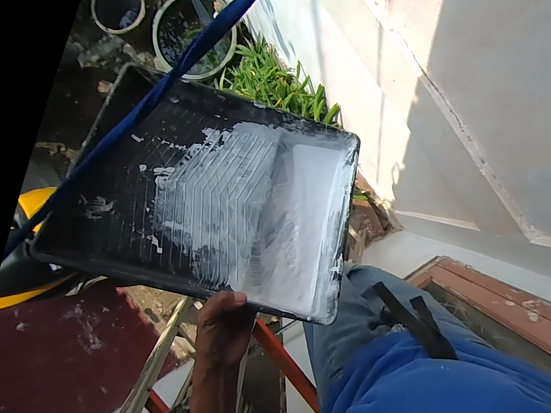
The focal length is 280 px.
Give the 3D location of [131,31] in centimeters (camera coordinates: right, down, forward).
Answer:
(-96.1, -117.2, 185.4)

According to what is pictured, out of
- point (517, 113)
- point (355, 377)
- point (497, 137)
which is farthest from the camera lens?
point (497, 137)

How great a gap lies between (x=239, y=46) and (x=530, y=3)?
1684 millimetres

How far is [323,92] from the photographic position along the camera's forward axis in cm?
147.0

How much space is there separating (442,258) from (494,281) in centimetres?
29.4

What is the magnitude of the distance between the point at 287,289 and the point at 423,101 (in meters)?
0.690

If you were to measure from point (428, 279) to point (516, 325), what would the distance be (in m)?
0.414

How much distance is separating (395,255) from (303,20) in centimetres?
121.9

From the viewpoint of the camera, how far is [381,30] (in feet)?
2.465

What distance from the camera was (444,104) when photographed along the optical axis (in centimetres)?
74.4

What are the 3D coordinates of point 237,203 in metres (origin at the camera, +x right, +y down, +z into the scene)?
(-0.055, -0.004, 0.402)

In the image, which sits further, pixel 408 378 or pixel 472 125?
pixel 472 125

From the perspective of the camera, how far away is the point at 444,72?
2.298 ft

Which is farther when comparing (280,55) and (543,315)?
(280,55)

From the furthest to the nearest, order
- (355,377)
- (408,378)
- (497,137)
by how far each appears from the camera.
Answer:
(497,137) > (355,377) > (408,378)

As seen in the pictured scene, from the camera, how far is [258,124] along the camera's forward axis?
43.5 cm

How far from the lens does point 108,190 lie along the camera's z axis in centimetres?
35.5

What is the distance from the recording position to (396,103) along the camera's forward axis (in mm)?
907

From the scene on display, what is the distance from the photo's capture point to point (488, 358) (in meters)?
0.390

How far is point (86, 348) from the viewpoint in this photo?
2.182m

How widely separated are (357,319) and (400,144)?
0.821 meters

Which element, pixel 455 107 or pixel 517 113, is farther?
pixel 455 107

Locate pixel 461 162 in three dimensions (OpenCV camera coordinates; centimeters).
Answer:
(55.6, -13.2, 83.0)
